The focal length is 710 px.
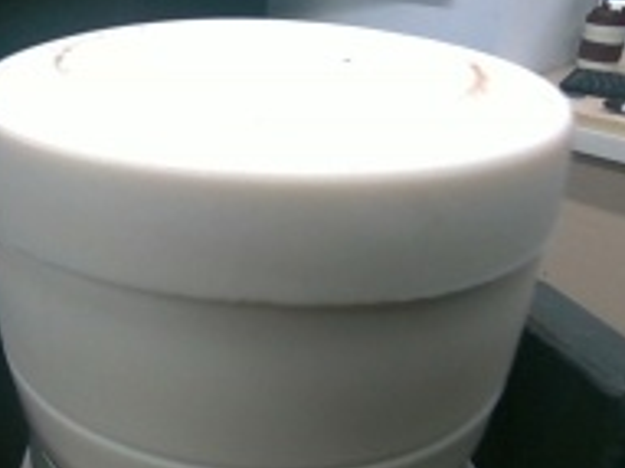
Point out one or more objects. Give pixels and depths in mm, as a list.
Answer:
- white lid (273, 247): 54 mm

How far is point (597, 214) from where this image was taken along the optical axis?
1165 mm

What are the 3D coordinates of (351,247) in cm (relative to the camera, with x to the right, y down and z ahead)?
(0.3, 0.1, 5.5)

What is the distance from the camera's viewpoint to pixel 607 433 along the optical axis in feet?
0.256

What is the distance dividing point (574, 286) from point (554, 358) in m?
1.202

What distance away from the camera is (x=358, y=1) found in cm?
127.5

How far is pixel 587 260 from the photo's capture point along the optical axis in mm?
1197

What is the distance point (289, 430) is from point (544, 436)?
3.8cm

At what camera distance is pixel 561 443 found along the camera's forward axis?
84 millimetres

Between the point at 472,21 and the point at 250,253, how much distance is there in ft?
3.914

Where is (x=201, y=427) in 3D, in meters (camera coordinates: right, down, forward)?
(-0.010, 0.017, 0.060)

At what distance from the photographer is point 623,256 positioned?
1165 millimetres

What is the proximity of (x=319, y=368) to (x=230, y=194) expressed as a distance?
0.017 m

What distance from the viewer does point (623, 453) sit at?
7.8cm

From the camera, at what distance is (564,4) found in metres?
1.266
